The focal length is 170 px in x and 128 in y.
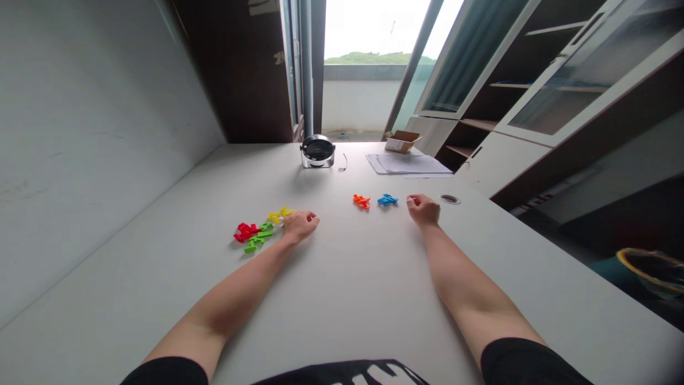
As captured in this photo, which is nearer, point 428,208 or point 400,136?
point 428,208

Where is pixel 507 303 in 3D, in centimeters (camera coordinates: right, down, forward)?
(26.3, 23.8, 32.7)

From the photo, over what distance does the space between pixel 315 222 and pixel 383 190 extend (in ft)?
1.109

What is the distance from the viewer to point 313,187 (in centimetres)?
66.7

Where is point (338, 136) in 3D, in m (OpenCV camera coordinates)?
(-0.081, -1.315, 3.047)

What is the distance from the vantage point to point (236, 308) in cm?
26.0

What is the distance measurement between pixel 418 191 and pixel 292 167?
1.813ft

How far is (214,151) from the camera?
910mm

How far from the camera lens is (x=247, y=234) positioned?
0.438 m

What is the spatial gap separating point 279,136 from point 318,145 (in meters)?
0.488

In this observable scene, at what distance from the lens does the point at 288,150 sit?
3.237ft

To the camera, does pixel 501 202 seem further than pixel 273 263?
Yes

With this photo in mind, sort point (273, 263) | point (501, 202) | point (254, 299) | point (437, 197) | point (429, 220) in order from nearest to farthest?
point (254, 299)
point (273, 263)
point (429, 220)
point (437, 197)
point (501, 202)

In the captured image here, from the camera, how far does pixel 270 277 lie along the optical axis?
1.073ft

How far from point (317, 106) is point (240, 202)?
5.899 feet

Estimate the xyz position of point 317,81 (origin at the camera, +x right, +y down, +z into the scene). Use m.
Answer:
(-0.247, -1.411, 1.616)

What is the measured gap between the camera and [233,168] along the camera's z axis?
0.728 metres

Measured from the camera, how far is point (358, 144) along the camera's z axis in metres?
1.111

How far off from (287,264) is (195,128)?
954 mm

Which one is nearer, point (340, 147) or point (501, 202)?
point (340, 147)

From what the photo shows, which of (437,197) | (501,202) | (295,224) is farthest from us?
(501,202)

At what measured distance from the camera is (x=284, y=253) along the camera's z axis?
370 millimetres

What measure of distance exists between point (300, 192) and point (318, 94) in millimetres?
1707
